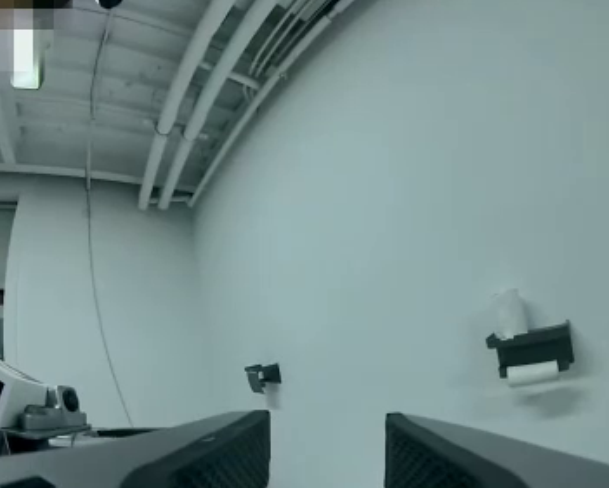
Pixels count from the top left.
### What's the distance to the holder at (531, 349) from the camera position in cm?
Its depth is about 43 cm.

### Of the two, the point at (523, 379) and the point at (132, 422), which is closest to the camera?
The point at (523, 379) sits closer.

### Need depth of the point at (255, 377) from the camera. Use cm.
Estimated at 116 cm.

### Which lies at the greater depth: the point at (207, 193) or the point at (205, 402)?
The point at (207, 193) is farther.

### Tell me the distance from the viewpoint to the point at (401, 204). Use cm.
That's 77 cm.

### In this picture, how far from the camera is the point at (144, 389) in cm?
I'd estimate 167 cm.

